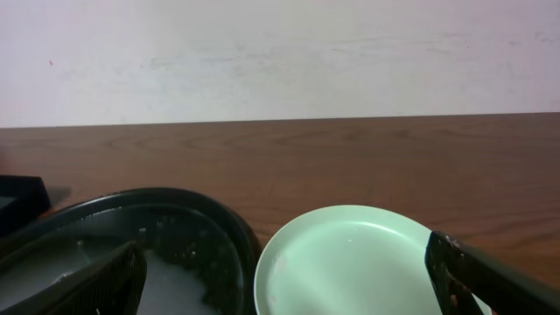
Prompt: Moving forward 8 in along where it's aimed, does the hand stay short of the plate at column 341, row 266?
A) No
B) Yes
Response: A)

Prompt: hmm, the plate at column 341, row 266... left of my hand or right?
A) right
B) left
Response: A)

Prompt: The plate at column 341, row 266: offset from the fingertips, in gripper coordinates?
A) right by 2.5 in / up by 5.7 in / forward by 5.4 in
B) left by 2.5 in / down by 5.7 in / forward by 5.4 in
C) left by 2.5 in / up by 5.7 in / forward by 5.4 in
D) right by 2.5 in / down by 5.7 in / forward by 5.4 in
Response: D)

